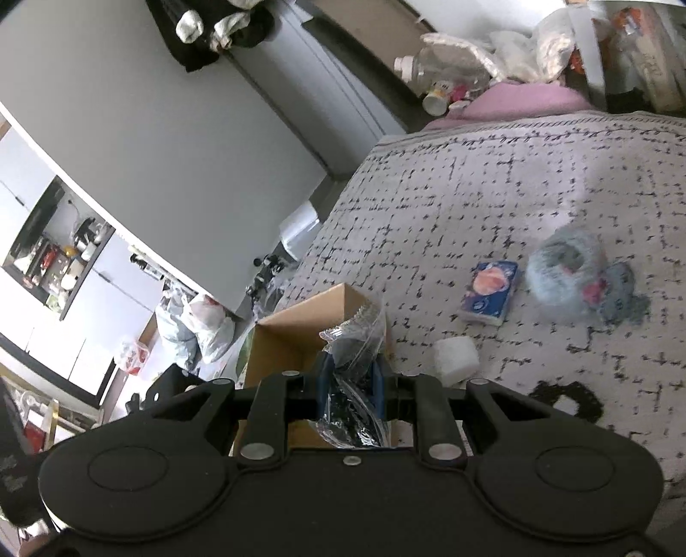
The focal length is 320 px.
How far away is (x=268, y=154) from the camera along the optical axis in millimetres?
1457

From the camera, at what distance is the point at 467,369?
28.5cm

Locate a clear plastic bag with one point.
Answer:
[356, 343]

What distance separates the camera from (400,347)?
37.2 centimetres

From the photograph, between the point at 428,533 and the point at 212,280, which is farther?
the point at 212,280

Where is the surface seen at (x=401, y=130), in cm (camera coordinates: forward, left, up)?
(122.6, -20.6, 64.3)

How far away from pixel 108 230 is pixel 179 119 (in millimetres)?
1367

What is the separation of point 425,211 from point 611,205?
273 millimetres

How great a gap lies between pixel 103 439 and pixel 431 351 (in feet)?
1.083

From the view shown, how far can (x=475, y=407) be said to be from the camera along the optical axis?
77 millimetres

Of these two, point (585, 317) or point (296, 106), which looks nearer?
point (585, 317)

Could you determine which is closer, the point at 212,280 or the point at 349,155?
the point at 212,280

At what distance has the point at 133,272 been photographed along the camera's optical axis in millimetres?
2024

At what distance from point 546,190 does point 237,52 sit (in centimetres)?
148.1

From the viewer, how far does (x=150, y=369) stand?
1.864 meters

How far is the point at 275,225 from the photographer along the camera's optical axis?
1.542 m

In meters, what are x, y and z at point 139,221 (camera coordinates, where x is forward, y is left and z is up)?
(1.085, 0.866, 0.252)

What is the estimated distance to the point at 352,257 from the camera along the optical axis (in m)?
0.518
